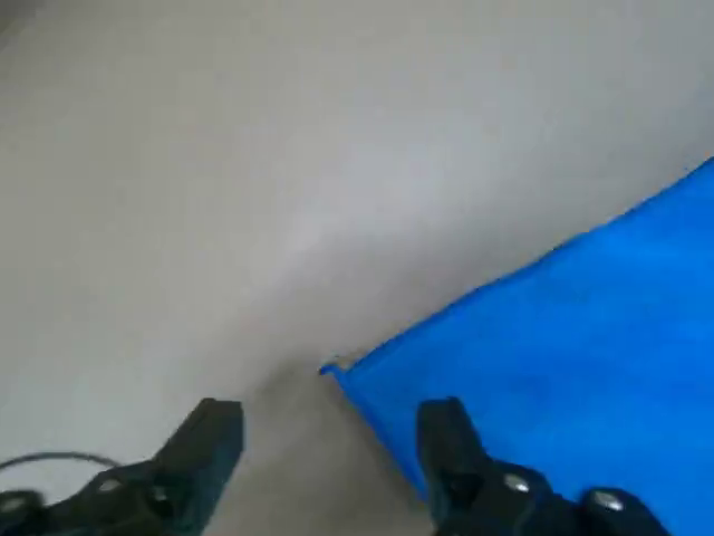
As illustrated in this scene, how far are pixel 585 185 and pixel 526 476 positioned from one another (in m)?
0.191

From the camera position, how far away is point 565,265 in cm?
23.8

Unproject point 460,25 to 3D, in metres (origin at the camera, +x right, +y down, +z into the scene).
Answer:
(0.056, -0.138, 0.238)

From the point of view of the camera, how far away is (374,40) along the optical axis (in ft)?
0.790

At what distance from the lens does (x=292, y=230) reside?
24.7 centimetres

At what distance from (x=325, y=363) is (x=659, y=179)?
0.699 feet

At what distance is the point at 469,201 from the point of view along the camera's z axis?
24.2cm

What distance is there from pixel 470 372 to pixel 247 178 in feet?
0.551

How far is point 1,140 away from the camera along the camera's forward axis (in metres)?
0.252

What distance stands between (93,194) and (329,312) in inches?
6.11

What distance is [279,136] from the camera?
245 mm

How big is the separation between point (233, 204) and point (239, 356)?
0.088 metres

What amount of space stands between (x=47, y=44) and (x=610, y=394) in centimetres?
37.9

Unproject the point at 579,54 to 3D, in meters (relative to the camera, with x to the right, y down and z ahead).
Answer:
(0.121, -0.121, 0.236)

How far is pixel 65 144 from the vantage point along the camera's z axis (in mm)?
251

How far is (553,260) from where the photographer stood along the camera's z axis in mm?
239

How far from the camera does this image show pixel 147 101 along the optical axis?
24.8 centimetres

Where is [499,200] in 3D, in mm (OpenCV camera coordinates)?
(78, -40, 241)
